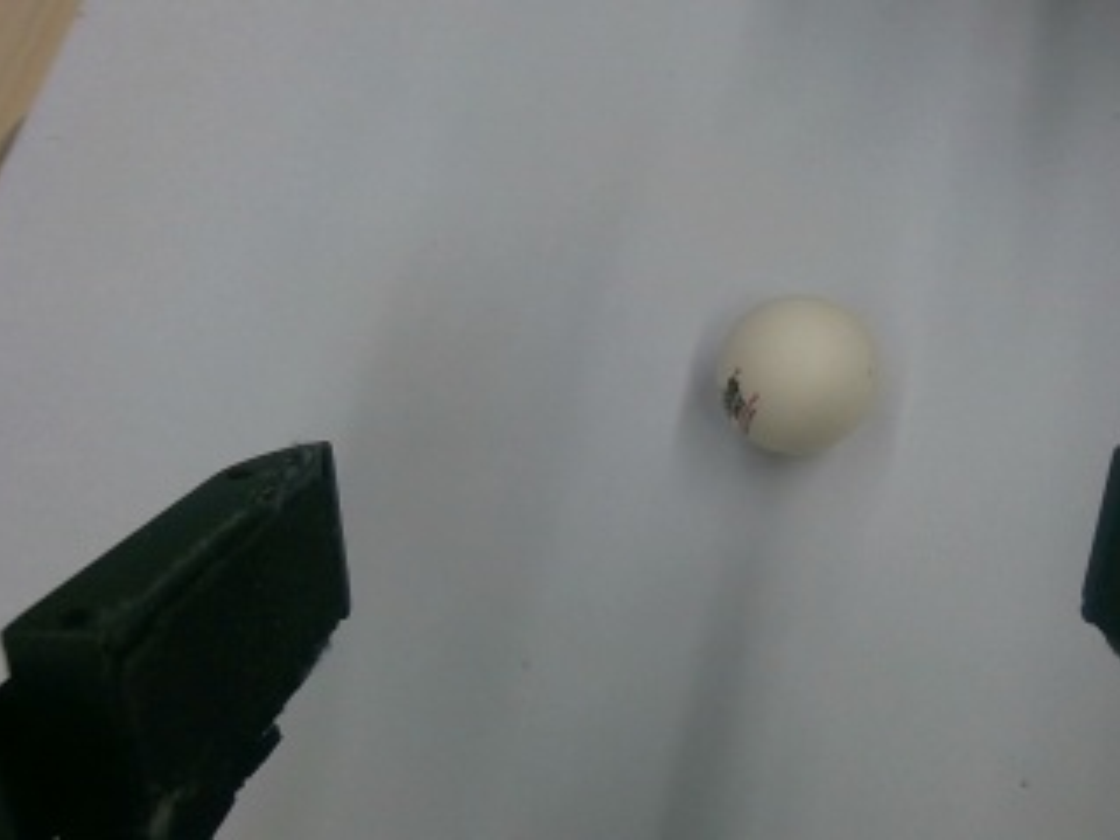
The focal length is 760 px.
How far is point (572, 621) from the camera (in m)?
0.21
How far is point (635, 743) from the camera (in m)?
0.20
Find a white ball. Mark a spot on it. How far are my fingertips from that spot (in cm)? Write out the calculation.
Where the fingertips would meet: pixel (712, 470), depth ≈ 11.4 cm
White ball: pixel (792, 376), depth ≈ 18.2 cm
Forward = object depth - fingertip depth = 18.2 - 11.4 = 6.8 cm
Right of the fingertips ≈ 2.5 cm
Down from the fingertips ≈ -1.8 cm
Straight-line distance = √(forward² + right² + down²) = √(6.8² + 2.5² + (-1.8)²) = 7.5 cm
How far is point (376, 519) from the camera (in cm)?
23.2
